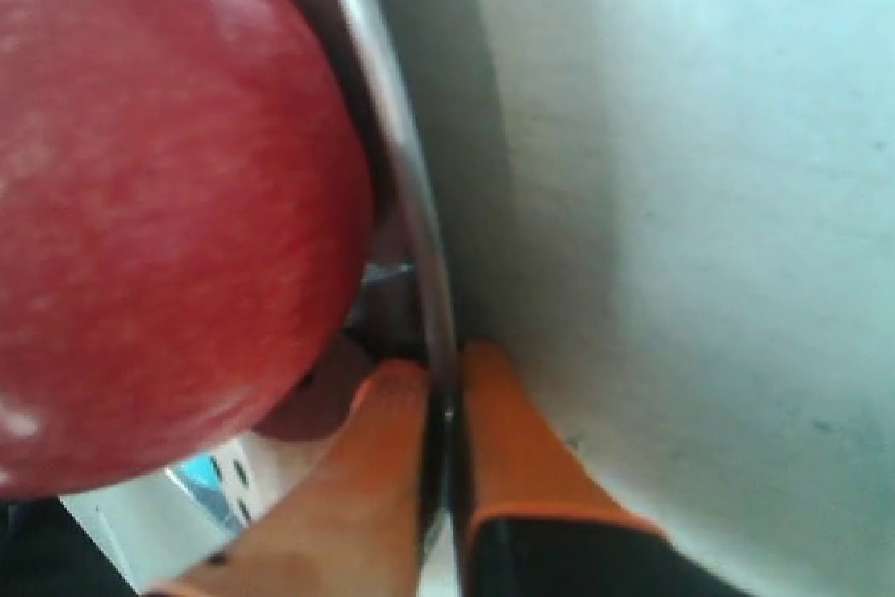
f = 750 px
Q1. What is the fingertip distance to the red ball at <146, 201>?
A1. About 5.8 cm

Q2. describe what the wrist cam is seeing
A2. Close-up of two orange gripper fingers closed around a thin metallic rim, with a smooth, round red object on the left and a pale grey-white surface on the right.

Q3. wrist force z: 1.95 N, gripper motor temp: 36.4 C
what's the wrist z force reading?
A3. Wrist z force reads 1.95 N.

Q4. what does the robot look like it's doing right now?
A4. It seems to be gripping the edge of a metal container or dish, perhaps to move it.

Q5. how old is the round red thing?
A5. Can't tell its age from a photo.

